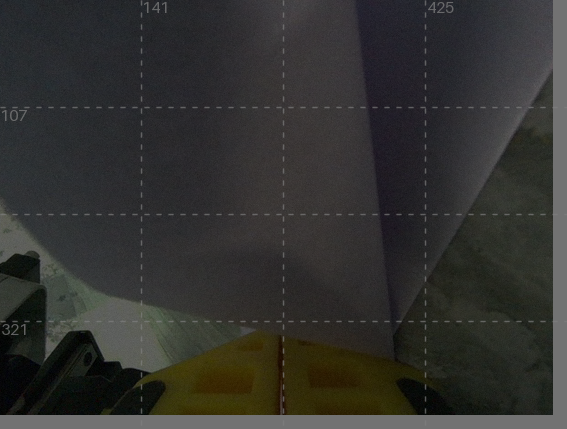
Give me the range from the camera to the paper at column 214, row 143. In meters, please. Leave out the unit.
0.051

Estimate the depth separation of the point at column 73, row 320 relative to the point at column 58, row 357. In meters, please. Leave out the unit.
0.501

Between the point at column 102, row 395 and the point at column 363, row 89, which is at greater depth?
point at column 102, row 395

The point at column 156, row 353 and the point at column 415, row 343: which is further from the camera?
point at column 156, row 353

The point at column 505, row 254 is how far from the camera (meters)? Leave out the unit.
0.049

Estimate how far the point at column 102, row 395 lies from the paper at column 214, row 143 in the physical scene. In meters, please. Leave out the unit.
0.134

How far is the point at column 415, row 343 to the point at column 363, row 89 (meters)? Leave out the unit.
0.046

